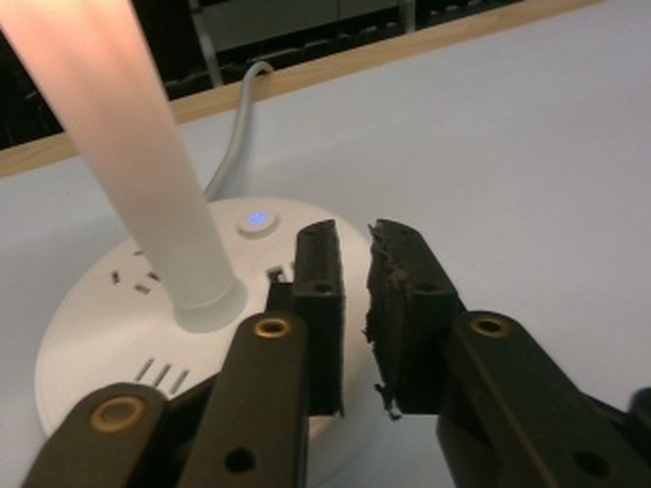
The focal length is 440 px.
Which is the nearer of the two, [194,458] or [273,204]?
[194,458]

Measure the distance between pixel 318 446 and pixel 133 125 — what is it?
0.079 meters

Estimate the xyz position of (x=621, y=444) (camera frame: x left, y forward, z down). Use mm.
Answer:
(-34, 52, 23)

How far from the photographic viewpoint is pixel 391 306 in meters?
0.087

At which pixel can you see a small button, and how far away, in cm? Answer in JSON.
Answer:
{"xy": [257, 218], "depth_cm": 17.0}

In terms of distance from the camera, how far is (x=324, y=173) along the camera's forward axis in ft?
0.798

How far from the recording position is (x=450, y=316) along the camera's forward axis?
7.8cm

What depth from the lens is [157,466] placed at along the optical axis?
0.055m

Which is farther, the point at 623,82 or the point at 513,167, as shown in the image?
the point at 623,82

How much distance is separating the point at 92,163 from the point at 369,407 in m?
0.096

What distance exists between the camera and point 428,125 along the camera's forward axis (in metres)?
0.267

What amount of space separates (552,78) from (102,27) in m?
0.289

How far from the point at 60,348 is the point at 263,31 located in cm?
172.7

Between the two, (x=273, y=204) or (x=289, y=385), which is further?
(x=273, y=204)

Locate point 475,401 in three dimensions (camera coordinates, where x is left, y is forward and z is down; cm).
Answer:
(-2.2, 6.5, 2.3)

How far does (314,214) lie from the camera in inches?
6.74

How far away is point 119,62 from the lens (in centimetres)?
8.5

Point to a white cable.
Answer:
[232, 143]

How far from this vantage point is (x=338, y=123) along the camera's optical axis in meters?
0.283
